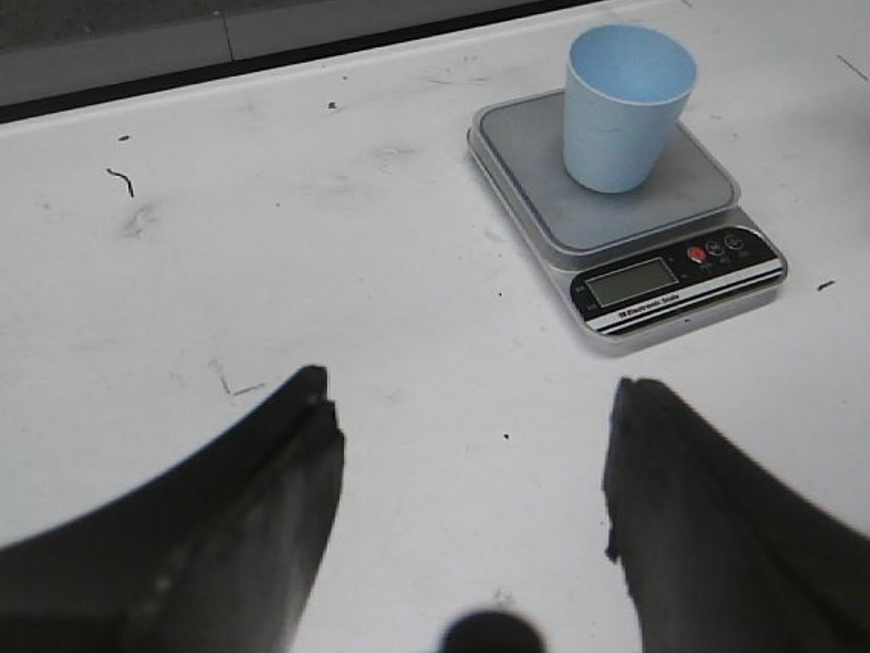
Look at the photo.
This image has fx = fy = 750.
[request] Hooking the cup @ (x=630, y=75) and towing it rightward across the picture would take it which way, toward the centre or away from the centre?
[reply] away from the centre
[request] A crop window starts centred on the image; to move it farther from the cup @ (x=630, y=75), should it slide right or left?
[reply] left
